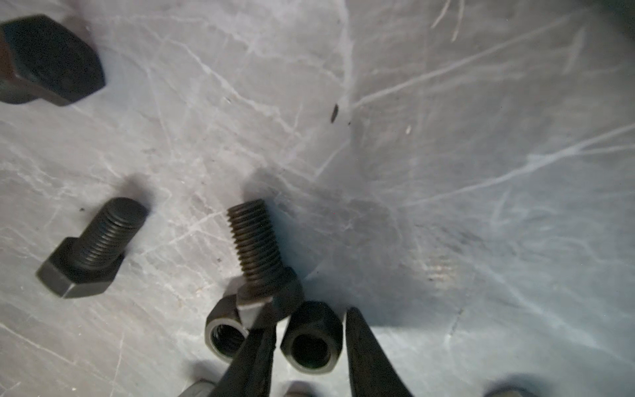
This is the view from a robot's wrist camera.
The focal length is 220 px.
The distance separating the black hex nut @ [310, 340] and the black screw @ [256, 247] is roughly 4.9 cm.
From the lens, the black screw @ [256, 247] is about 8.1 cm away.
The difference in camera distance, the black hex nut @ [310, 340] minus the spot at [246, 15], is 2.1 cm.
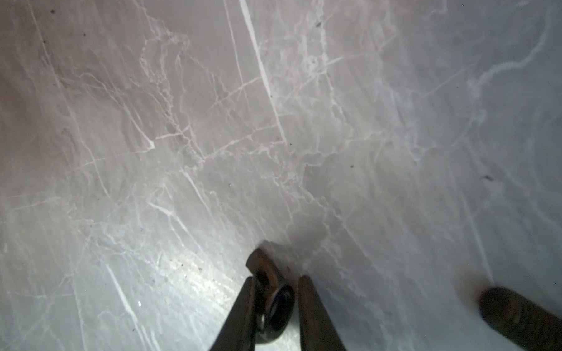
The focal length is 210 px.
The distance separating the spot at [101, 294] and the spot at [444, 120] is roughly 18.9 cm.
From the lens, the black winged nut @ [278, 305] is about 9.2 cm away.
The difference in camera distance, the spot at [101, 294] minus the spot at [444, 120], is 2.5 cm.
